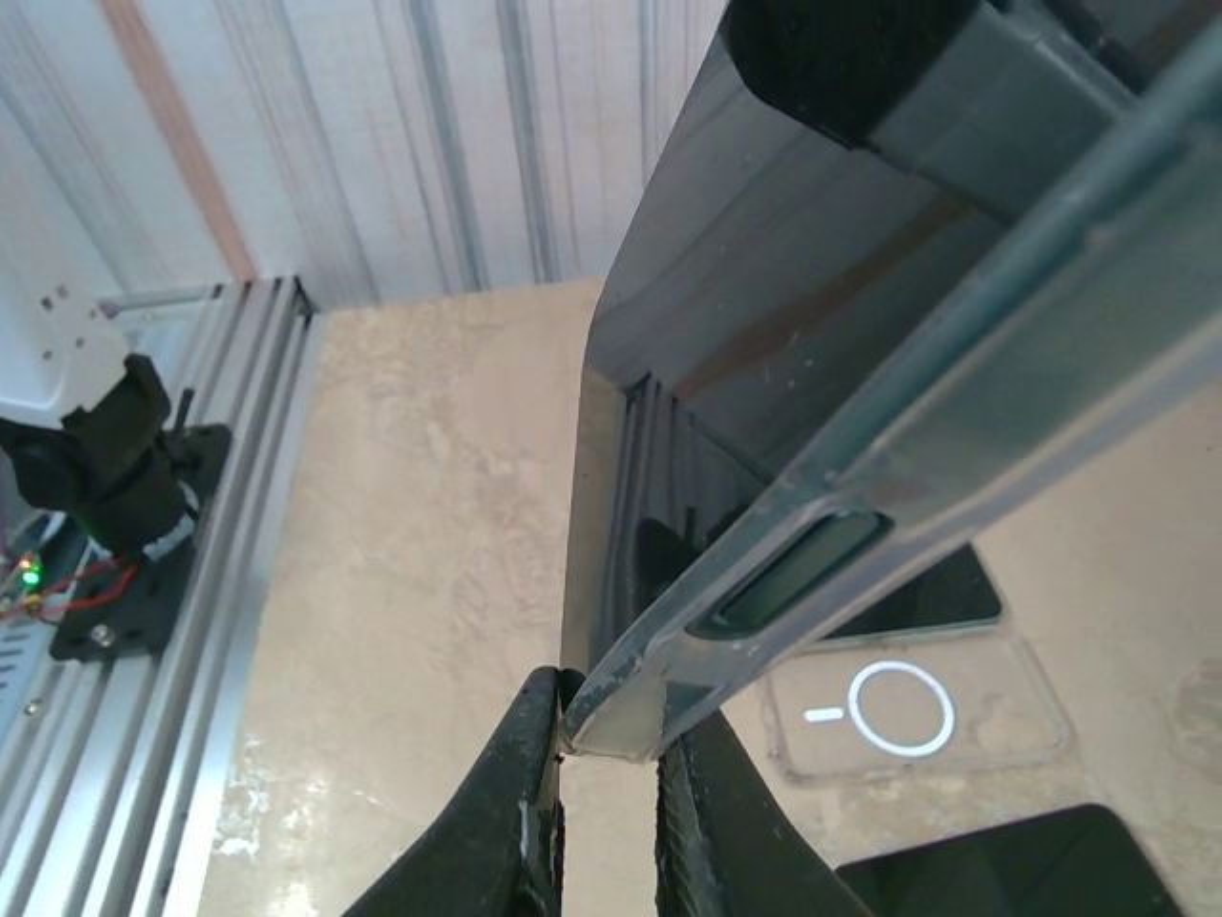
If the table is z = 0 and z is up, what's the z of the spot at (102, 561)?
Its height is 17 millimeters.

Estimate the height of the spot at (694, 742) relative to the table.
It's 327 millimeters up.

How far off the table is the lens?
It's 405 millimeters up.

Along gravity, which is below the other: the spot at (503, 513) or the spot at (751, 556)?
It's the spot at (503, 513).

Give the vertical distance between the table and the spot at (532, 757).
Its height is 330 millimeters.

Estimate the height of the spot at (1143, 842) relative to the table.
It's 0 millimeters up.

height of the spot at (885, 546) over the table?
It's 354 millimeters up.

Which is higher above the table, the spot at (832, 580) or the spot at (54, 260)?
It's the spot at (832, 580).

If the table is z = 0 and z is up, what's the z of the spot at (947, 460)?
It's 364 millimeters up.

